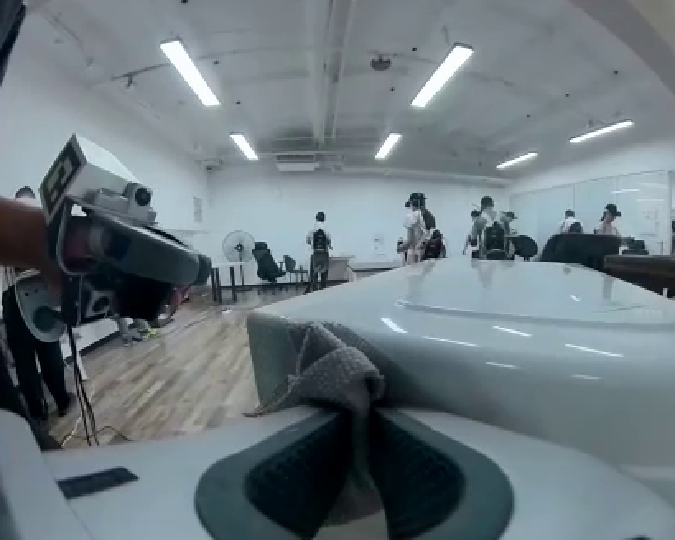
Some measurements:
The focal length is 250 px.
Estimate the distance between the camera and pixel <392, 242>. I need it in metres. -> 5.76
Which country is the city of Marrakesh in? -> Marrakesh is in Morocco.
Is pixel <208, 178> located more distant from the camera compared to pixel <367, 109>? Write 1 for yes and 0 for no. -> 1
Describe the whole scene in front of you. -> You are in a bright room with white walls, a wood-look floor and long ceiling lights, and your gripper is holding a cloth beside a glossy white surface. Another handheld device with a camera on it is on the left. In the background, several people stand or sit near desks and chairs, and there is a large fan by the far wall.
As seen in the photo, which lies farther from the camera: pixel <254, 142> or the gray cloth at <330, 364>? -> pixel <254, 142>
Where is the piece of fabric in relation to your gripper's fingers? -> The fabric is held between the two dark fingers of your gripper.
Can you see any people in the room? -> Yes, there are several.
